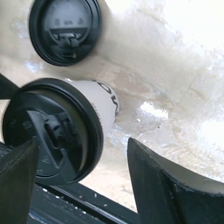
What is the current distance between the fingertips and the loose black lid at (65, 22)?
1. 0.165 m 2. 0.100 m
1
